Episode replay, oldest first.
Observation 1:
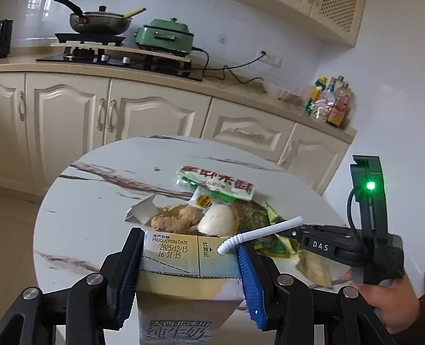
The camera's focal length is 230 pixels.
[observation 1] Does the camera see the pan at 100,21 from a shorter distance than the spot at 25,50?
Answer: Yep.
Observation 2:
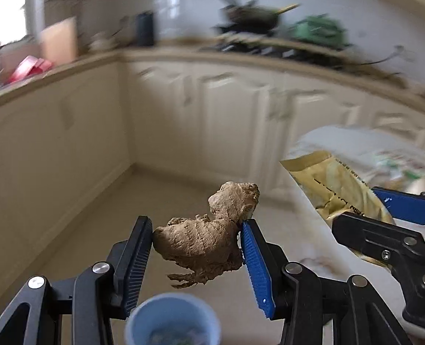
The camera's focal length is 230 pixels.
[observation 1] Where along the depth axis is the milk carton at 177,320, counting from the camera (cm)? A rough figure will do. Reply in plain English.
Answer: Around 10 cm.
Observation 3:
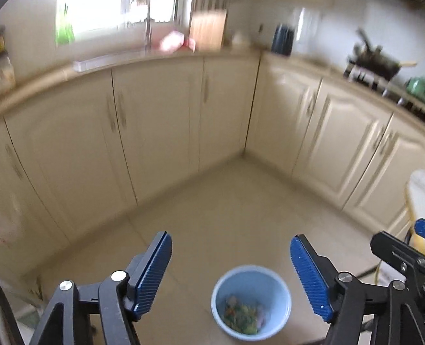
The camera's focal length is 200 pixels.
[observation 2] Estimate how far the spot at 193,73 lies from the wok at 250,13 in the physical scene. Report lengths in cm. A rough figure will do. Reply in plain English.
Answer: ~41 cm
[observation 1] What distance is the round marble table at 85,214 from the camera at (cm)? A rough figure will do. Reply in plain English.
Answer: The depth is 27 cm.
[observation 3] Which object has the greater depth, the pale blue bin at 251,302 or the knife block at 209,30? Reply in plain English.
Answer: The knife block is more distant.
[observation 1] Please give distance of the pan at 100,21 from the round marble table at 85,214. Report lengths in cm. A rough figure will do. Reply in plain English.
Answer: Roughly 93 cm.
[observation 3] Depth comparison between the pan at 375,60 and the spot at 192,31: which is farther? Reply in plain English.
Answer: The spot at 192,31 is the more distant one.
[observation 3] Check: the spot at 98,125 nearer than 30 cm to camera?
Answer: Nope.
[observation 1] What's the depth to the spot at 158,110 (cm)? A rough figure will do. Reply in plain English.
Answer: It's roughly 87 cm from the lens.
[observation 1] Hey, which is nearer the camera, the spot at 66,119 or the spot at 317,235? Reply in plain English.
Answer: That would be the spot at 317,235.
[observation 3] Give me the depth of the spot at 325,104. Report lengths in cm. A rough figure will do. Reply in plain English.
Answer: Around 89 cm.
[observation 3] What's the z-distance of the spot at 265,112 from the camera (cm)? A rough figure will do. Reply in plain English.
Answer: 121 cm.
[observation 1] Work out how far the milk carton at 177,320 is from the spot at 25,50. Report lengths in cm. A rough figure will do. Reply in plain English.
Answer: Approximately 165 cm.
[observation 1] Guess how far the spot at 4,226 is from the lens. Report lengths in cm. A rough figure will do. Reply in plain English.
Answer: It's about 76 cm away.
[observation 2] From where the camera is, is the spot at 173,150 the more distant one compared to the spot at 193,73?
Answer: Yep.
